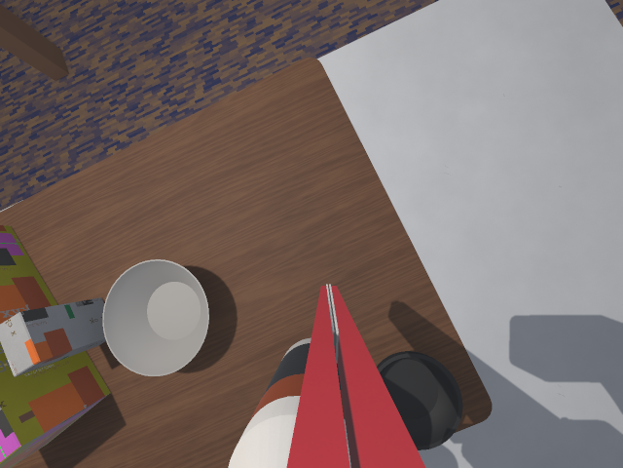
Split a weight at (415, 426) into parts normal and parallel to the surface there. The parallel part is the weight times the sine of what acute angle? 49 deg
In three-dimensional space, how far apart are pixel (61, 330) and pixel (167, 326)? 0.080 m
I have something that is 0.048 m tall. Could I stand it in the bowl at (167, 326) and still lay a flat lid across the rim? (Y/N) N
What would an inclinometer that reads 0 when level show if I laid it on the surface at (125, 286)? 53 deg
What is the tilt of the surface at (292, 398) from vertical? 1 deg
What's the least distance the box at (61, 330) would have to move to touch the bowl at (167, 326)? 0.017 m
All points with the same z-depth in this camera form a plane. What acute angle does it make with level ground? 8 deg
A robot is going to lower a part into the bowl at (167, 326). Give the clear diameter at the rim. 0.099 m
